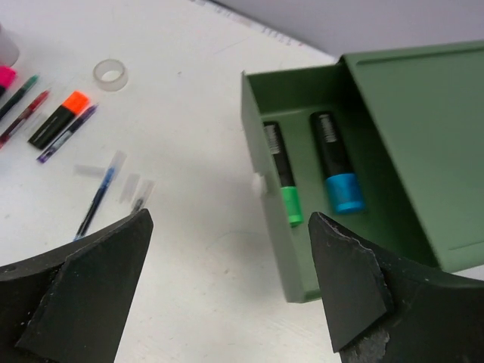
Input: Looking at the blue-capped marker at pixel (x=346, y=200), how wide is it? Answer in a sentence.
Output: To grasp the blue-capped marker at pixel (x=346, y=200), the gripper must open about 25 mm.
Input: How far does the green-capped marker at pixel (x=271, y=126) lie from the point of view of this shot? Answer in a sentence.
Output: From where the picture was taken, the green-capped marker at pixel (x=271, y=126) is about 286 mm away.
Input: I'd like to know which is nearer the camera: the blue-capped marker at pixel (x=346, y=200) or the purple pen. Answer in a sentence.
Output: Of the blue-capped marker at pixel (x=346, y=200) and the purple pen, the one in front from the camera's view is the blue-capped marker.
